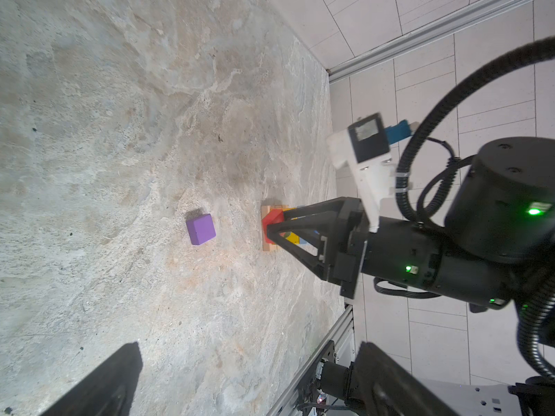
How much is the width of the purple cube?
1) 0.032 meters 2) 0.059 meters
1

